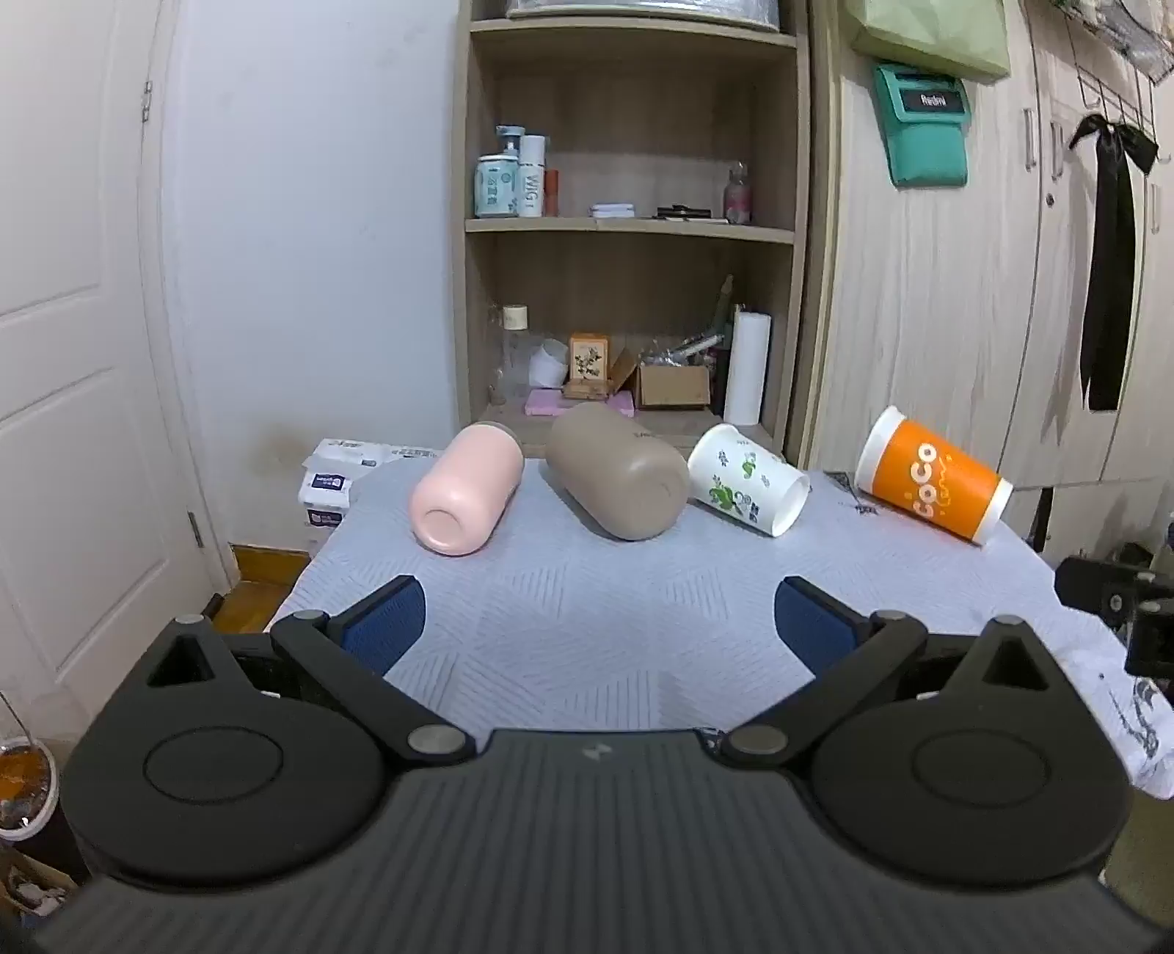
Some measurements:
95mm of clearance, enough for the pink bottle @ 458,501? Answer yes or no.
Yes
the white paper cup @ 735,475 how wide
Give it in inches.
2.3in or so.
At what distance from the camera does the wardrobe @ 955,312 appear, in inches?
The depth is 26.5in.
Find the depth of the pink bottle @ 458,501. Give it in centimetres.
Close to 35.2cm.
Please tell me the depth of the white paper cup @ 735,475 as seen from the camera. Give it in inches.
Somewhere near 16.0in.
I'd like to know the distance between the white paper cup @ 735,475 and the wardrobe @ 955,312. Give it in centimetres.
Just about 55.9cm.
